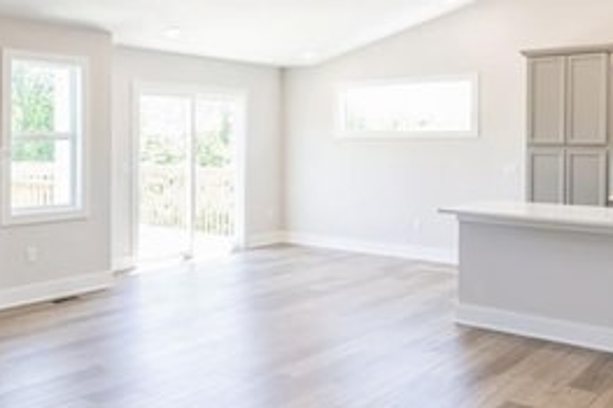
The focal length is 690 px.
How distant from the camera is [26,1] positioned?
208 inches

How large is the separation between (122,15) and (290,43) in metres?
2.48

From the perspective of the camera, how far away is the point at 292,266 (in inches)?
305

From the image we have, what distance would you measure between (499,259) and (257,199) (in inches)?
175

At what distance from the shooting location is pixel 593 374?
14.4 ft

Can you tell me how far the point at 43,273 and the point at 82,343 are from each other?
1.56 metres

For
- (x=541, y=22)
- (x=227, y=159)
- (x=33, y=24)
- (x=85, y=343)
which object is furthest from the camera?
(x=227, y=159)

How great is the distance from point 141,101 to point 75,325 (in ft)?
10.2

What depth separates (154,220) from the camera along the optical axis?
792cm

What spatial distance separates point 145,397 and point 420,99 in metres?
5.58

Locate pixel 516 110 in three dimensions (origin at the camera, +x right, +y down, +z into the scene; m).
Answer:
(2.19, -1.02, 7.60)

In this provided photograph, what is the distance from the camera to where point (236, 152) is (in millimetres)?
8886

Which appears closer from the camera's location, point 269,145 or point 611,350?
point 611,350

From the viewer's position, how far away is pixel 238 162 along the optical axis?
8905 mm

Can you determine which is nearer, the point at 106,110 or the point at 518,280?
the point at 518,280

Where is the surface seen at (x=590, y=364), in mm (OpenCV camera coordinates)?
(1729, 977, 4571)

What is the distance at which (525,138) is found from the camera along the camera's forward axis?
7.38 m

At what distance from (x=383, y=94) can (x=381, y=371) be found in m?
4.98

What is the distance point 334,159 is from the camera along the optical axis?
29.7 ft

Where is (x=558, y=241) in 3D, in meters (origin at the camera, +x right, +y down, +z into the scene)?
(1.72, 0.24, 5.05)

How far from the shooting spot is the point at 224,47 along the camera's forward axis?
7.89m

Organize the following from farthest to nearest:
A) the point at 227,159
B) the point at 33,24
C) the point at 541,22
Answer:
the point at 227,159, the point at 541,22, the point at 33,24
